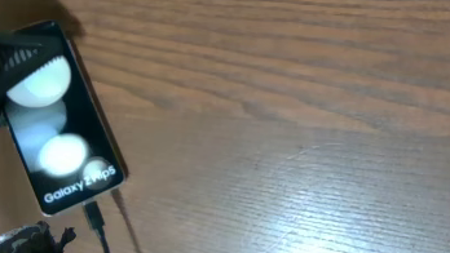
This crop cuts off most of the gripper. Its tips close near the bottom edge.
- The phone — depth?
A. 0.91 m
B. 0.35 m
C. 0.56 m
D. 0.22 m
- B.
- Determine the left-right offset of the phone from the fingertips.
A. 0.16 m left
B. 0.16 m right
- A.
